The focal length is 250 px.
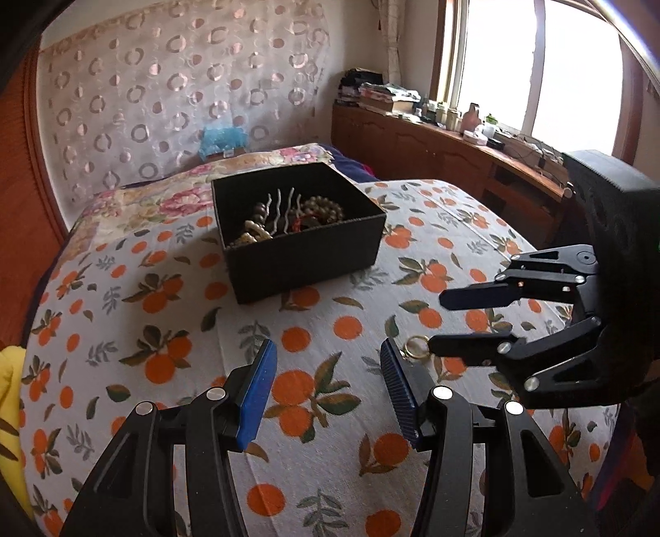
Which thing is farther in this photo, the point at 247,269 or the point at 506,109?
the point at 506,109

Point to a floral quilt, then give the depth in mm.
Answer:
[173, 191], 968 mm

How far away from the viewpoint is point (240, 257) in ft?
0.52

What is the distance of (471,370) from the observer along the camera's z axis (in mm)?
162

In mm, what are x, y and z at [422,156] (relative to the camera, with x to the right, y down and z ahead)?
(574, -769, 1355)

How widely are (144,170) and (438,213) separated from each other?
6.778 ft

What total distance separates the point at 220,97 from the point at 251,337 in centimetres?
204.2

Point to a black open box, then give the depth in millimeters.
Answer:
(307,257), 187 millimeters

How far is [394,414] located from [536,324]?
18.5 centimetres

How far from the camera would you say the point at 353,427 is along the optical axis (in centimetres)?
13.4

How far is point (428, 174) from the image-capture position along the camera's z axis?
1374 mm

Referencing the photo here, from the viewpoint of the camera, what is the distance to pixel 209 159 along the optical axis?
1541 mm

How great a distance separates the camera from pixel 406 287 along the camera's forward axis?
0.720 ft

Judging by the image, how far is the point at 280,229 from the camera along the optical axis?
0.766 ft

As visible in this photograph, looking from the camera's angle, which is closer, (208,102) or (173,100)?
(173,100)

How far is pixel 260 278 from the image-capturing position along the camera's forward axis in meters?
0.18

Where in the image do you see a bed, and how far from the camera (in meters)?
[123,289], 0.190 meters

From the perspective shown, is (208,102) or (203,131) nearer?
(208,102)

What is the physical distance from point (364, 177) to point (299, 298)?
1069mm

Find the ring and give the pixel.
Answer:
(416,345)

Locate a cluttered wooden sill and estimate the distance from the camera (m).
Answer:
[503, 160], 0.939 m

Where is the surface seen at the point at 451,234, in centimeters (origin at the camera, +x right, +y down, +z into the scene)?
(15.2, -5.8, 28.9)
